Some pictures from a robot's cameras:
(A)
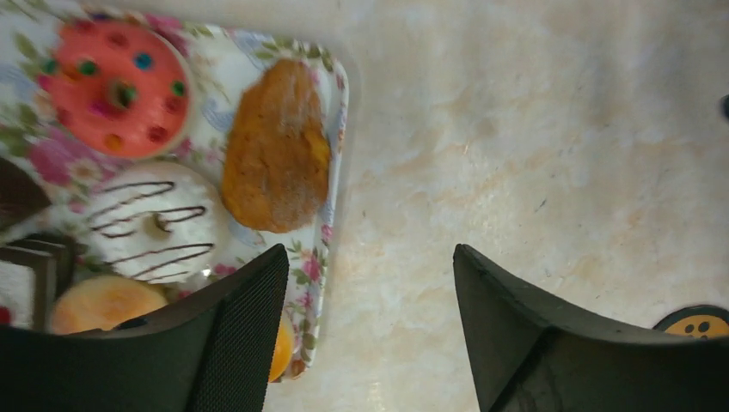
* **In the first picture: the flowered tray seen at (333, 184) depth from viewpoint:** 0.222 m
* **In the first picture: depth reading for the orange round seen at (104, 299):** 0.200 m
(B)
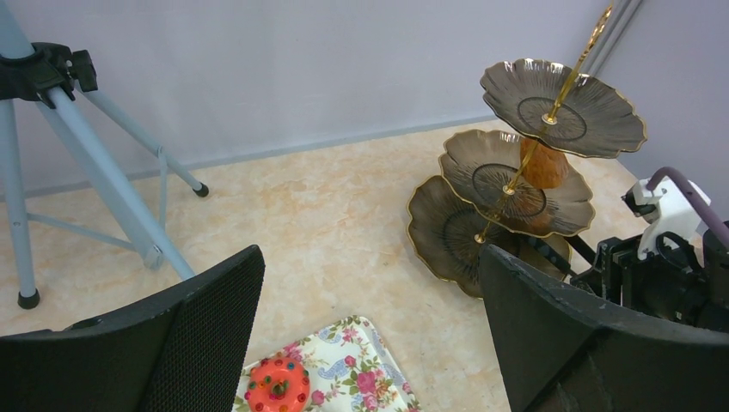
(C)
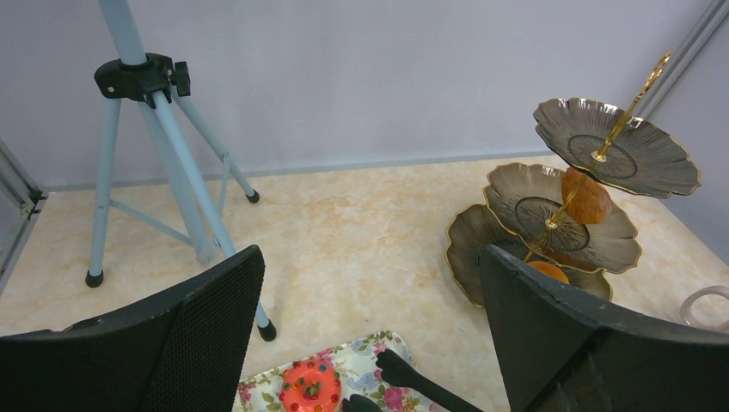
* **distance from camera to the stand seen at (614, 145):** 0.432 m
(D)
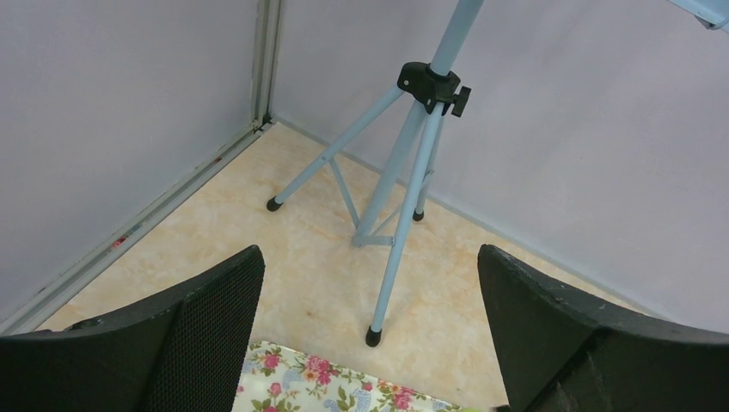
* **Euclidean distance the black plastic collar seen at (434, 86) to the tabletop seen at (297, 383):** 0.353 m
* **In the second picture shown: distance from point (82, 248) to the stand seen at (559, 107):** 0.638 m
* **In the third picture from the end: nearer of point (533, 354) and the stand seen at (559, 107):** point (533, 354)
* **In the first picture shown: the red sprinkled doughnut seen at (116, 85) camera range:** 0.182 m
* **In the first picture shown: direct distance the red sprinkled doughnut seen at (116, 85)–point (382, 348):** 0.227 m
